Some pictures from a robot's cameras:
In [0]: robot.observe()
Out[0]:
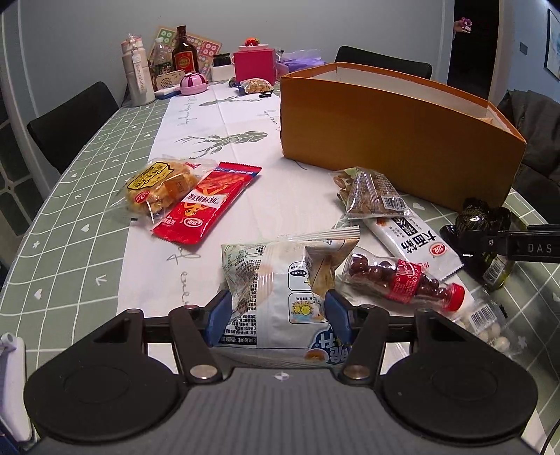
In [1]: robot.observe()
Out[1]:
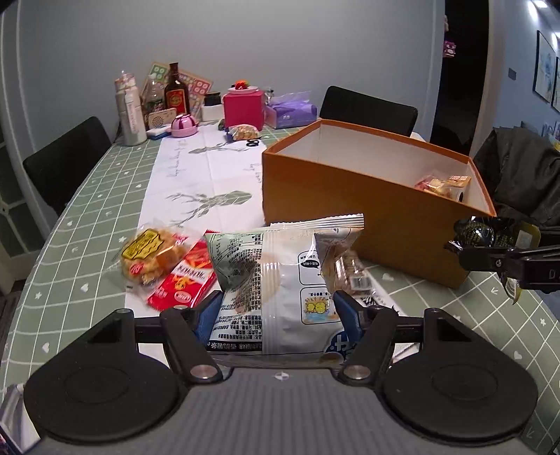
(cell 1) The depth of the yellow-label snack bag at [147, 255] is twelve inches.
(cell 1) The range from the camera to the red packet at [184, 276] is twelve inches.
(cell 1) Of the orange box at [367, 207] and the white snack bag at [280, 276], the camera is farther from the orange box.
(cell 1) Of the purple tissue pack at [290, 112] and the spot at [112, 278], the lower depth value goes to the spot at [112, 278].
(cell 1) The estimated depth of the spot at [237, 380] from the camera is two inches.
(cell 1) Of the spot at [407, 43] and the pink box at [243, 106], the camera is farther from the spot at [407, 43].
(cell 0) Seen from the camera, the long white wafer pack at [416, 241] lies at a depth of nine inches.
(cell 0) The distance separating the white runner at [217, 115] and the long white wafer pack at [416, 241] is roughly nineteen inches.
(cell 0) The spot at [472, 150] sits eight inches from the camera.
